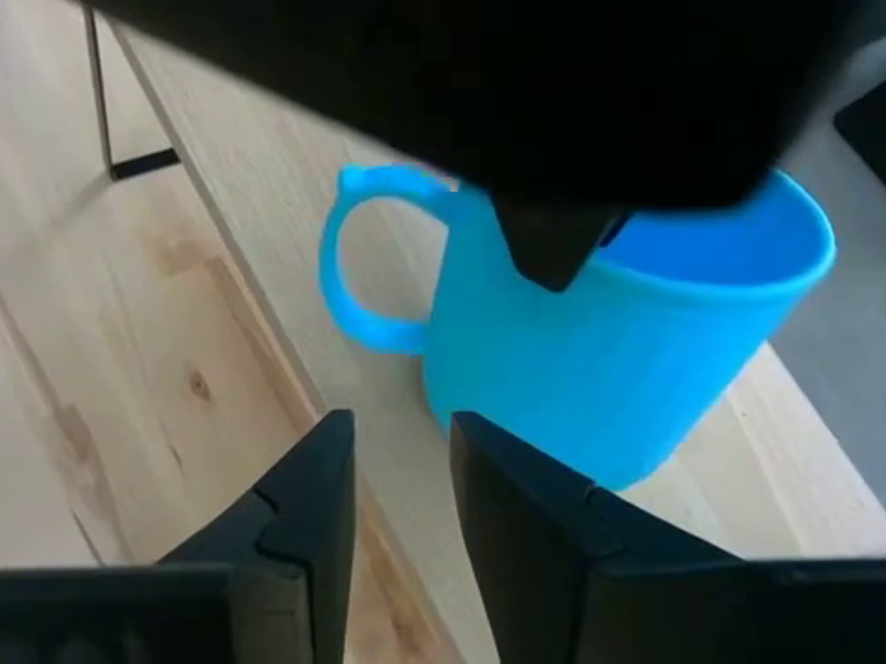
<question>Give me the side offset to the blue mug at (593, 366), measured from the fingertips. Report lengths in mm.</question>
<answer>right: 47 mm</answer>
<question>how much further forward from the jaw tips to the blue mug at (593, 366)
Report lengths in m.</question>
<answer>0.039 m</answer>
